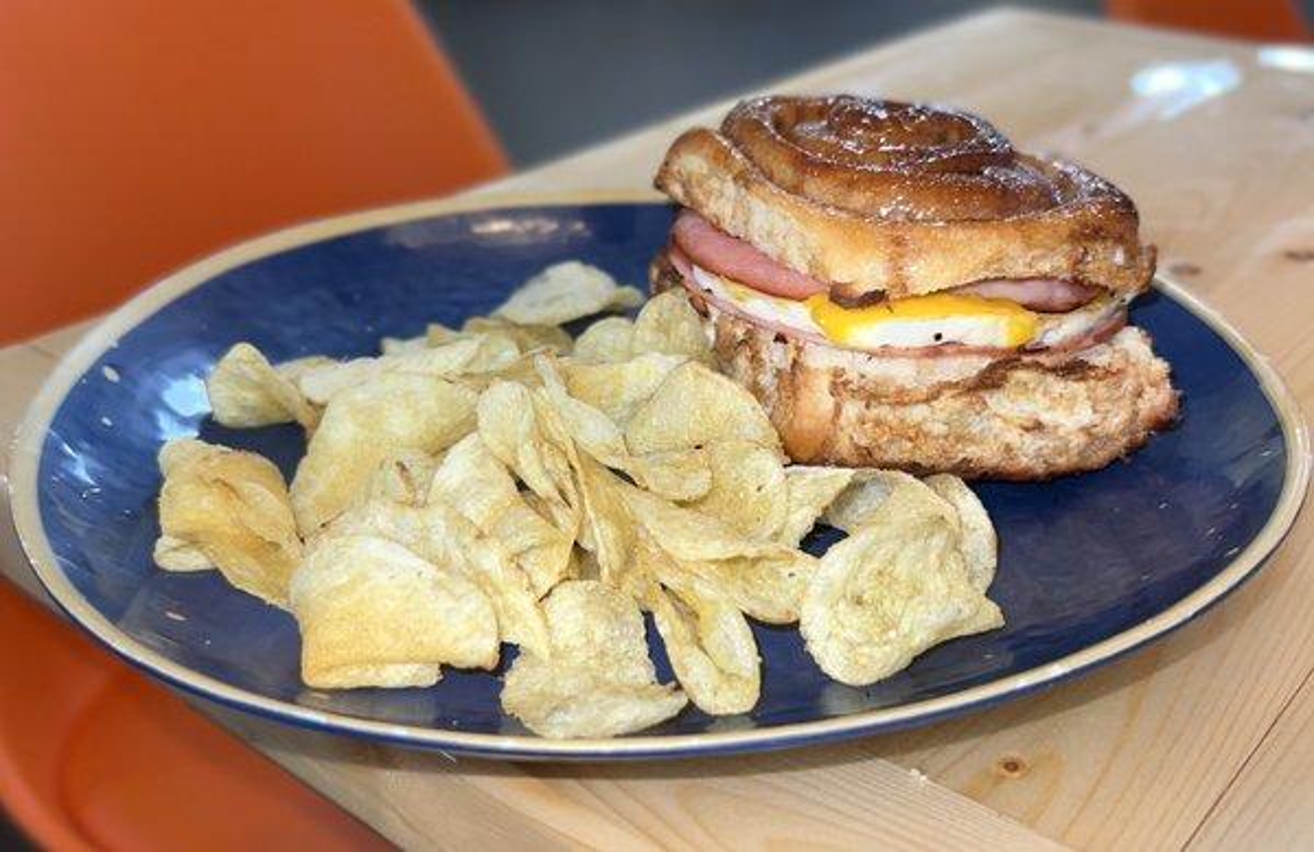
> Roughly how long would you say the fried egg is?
0.090 metres.
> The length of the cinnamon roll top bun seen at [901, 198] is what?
It's about 0.105 metres long.
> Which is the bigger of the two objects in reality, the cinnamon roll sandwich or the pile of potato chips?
The pile of potato chips, in real size.
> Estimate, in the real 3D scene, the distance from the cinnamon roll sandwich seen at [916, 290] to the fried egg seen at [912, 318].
0.009 metres or so.
